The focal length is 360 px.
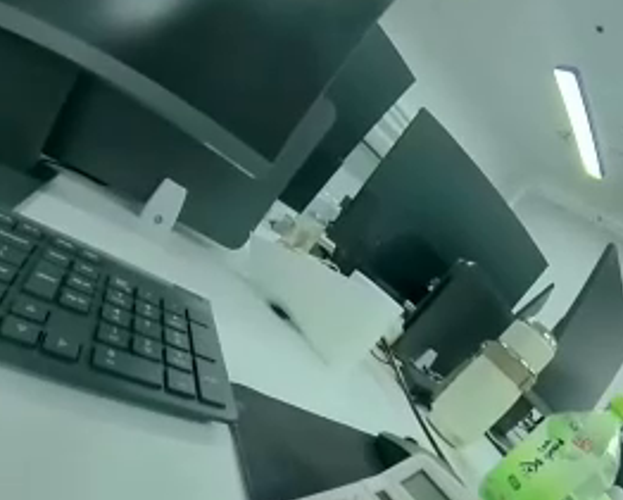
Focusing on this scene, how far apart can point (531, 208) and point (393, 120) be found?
1.68 m

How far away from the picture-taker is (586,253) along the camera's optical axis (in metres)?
2.98

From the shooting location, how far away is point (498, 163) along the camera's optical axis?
11.520 ft

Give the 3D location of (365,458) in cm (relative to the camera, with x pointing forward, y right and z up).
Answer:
(24.2, 4.4, -15.6)

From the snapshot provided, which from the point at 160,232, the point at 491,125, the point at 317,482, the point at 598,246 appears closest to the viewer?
the point at 317,482

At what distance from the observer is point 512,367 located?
0.42m

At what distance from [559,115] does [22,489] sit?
403.8 centimetres

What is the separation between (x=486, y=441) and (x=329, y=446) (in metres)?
0.51

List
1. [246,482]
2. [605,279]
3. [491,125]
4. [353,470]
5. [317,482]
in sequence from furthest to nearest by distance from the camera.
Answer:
[491,125], [605,279], [353,470], [317,482], [246,482]

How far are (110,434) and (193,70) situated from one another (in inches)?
10.12

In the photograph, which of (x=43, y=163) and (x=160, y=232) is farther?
(x=160, y=232)

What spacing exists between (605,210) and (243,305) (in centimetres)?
397.2

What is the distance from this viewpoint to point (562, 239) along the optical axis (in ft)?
10.43

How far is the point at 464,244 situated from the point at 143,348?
0.85 metres

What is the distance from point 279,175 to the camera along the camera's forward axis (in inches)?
19.32

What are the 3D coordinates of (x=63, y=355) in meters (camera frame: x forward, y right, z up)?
(0.129, -0.106, -0.038)

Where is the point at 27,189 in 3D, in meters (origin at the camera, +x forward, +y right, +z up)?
(0.268, -0.235, 0.068)

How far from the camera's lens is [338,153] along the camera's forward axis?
732 mm

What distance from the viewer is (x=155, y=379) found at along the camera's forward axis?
0.503 feet

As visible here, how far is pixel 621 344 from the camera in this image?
0.73m

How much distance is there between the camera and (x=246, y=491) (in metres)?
0.14

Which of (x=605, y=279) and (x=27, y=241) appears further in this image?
(x=605, y=279)

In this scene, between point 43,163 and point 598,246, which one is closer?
point 43,163
